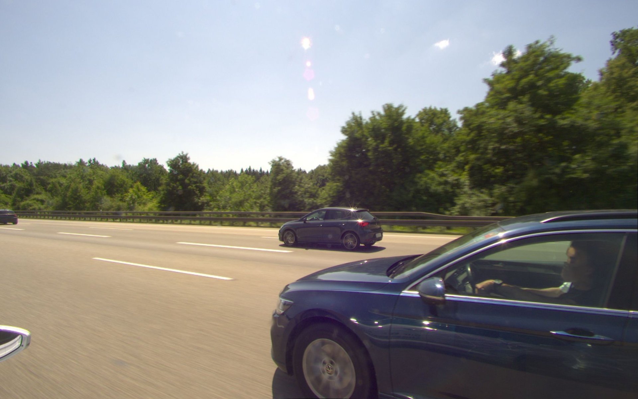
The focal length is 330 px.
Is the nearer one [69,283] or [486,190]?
[69,283]

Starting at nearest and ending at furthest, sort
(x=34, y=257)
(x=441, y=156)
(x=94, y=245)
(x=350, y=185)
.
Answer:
1. (x=34, y=257)
2. (x=94, y=245)
3. (x=441, y=156)
4. (x=350, y=185)

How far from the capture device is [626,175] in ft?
55.5

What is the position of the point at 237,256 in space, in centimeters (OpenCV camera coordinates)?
(-250, 150, 999)

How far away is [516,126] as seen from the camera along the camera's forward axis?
20.2 meters

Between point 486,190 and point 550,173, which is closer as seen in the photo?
point 550,173

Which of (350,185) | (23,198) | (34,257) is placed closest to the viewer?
(34,257)

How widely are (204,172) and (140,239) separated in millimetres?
27618

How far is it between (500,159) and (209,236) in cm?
1921

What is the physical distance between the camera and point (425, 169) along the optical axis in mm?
25399

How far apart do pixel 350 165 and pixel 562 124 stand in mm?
14115

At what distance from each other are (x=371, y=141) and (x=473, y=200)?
337 inches

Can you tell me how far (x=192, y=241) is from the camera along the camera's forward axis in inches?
555

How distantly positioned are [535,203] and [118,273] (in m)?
21.5

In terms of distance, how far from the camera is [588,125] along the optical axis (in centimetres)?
1837

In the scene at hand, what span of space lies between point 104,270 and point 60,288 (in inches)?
71.0

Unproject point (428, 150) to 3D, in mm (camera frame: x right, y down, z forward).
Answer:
(8850, -4298, 26543)

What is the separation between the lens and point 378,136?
26776 mm

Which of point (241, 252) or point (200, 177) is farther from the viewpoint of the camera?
point (200, 177)

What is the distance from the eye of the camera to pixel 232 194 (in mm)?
34530

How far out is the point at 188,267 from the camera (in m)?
8.17

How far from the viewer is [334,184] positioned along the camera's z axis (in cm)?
2897

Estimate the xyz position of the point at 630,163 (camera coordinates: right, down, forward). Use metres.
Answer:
(16.16, -2.11, 16.94)
